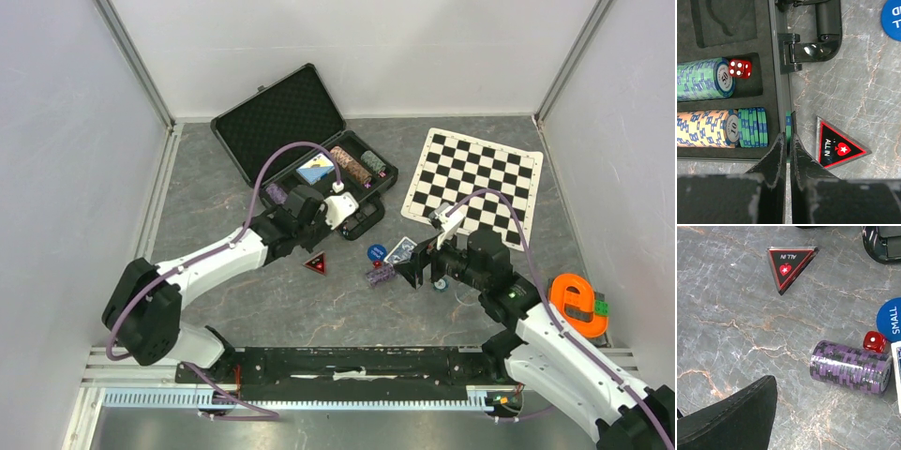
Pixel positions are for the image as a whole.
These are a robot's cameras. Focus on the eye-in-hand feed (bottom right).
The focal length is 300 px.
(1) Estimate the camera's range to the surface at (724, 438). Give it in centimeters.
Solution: 9.5 centimeters.
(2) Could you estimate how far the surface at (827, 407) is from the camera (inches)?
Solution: 11.5 inches.
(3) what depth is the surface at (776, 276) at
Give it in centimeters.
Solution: 36.2 centimeters.
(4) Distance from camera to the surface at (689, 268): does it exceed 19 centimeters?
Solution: Yep.
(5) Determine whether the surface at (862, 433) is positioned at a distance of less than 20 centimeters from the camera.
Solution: Nope.
